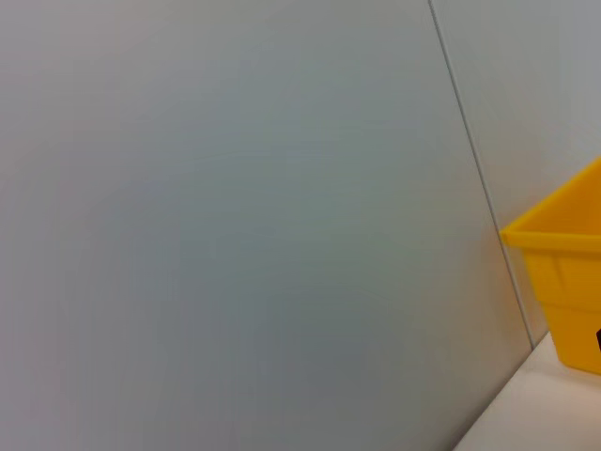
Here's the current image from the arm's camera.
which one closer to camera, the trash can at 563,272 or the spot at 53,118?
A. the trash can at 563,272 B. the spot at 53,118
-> B.
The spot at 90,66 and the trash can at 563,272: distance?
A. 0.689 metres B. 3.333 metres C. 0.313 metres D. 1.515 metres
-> C.
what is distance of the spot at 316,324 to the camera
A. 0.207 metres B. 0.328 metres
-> B.
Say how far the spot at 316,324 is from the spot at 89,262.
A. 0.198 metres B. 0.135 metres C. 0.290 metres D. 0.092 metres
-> B.
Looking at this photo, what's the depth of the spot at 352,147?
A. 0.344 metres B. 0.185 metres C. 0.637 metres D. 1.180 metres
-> A.
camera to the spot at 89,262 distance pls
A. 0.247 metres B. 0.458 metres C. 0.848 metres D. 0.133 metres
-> A.
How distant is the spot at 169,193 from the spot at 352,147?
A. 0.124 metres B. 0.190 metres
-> A.
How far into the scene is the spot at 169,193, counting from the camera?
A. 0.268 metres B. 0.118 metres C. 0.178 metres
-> A.
